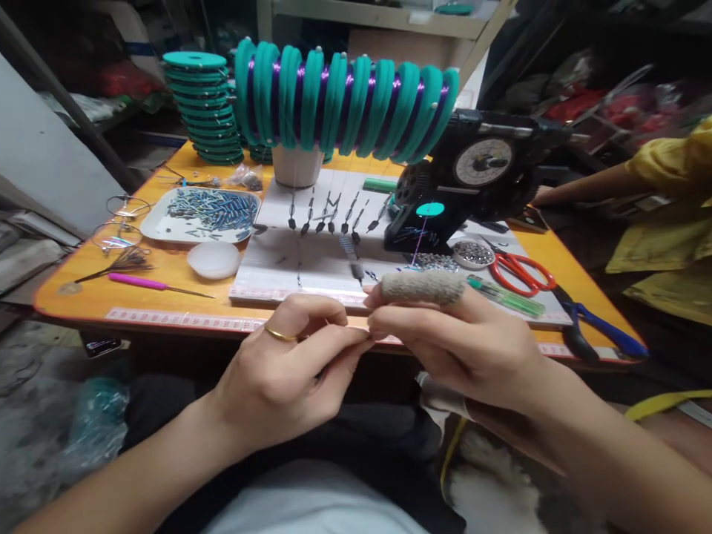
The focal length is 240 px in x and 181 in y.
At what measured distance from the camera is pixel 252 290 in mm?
235

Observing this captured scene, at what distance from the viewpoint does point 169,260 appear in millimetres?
246

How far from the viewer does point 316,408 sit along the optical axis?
0.13m

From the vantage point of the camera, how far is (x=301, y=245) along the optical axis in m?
0.29

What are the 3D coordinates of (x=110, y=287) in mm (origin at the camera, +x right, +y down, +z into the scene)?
(-266, 31, 212)

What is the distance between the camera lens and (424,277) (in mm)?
128

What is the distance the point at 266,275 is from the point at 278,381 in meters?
0.17

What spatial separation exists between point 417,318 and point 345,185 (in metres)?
0.35

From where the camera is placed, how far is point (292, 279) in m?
0.26

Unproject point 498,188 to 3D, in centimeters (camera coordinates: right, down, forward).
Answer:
(13.6, -10.2, 26.1)

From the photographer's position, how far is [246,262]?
0.833 feet

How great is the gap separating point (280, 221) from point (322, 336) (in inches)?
9.60

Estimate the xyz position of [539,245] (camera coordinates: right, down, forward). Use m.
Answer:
(0.295, -0.048, 0.454)

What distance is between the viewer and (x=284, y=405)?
0.361 feet

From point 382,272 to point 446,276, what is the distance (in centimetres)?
17.0

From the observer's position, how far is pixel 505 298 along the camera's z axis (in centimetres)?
31.3

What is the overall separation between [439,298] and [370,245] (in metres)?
0.21

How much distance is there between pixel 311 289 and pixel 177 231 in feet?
0.69
